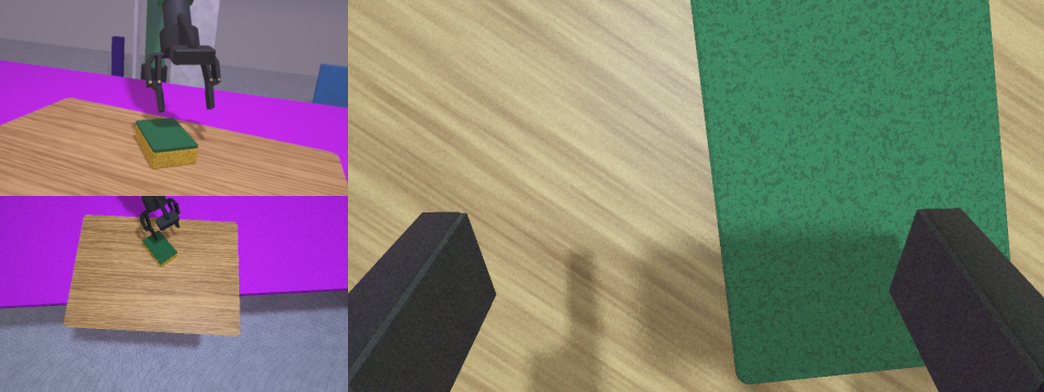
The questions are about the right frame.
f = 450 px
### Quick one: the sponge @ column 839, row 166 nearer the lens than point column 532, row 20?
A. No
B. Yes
B

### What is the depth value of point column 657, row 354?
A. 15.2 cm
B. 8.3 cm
A

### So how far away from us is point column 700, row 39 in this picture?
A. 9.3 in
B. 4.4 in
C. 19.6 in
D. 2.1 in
B

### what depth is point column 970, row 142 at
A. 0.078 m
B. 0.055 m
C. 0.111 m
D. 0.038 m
C

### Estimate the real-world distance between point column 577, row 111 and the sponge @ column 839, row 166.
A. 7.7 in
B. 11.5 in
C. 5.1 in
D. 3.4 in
D

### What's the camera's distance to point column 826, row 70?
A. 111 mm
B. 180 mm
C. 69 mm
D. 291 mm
A

